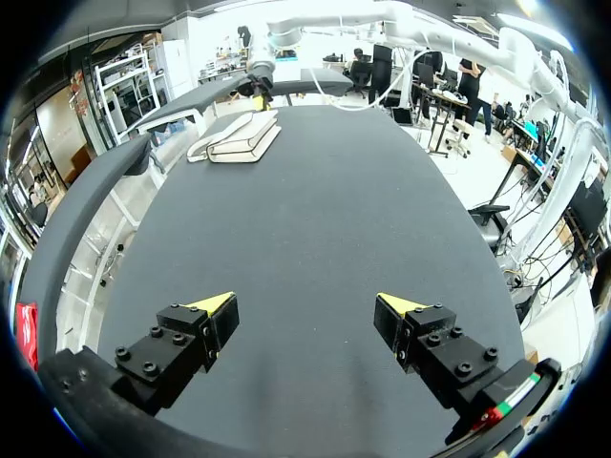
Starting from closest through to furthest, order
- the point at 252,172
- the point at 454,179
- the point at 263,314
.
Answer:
the point at 263,314, the point at 252,172, the point at 454,179

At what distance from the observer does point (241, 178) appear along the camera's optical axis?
0.40m

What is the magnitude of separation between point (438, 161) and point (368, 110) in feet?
5.50

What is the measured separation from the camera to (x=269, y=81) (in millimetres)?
514

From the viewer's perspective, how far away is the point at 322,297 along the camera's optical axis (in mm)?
237

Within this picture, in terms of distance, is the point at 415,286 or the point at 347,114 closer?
the point at 415,286

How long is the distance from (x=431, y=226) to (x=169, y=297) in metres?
0.44

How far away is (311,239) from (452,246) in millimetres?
237

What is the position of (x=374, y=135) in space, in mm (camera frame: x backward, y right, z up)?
(-534, 207, 275)

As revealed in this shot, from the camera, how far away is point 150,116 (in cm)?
116.5

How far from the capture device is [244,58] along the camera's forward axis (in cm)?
329.3

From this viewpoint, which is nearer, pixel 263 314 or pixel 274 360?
pixel 274 360

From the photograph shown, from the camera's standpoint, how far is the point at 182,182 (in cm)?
41.5

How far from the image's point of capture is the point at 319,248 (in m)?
0.28

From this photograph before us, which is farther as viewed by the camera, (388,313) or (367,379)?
(367,379)

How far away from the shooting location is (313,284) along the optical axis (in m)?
0.25

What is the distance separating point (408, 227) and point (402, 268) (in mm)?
81

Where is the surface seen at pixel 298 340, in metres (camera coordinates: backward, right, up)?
(-0.204, -0.008, -0.128)

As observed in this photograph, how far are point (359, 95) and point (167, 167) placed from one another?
12.790 ft

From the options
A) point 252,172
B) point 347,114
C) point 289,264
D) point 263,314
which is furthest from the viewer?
point 347,114

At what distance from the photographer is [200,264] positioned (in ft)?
0.89

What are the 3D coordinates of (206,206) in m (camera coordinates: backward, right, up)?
(-0.354, -0.189, 0.040)

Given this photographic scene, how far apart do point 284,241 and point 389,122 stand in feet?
2.01
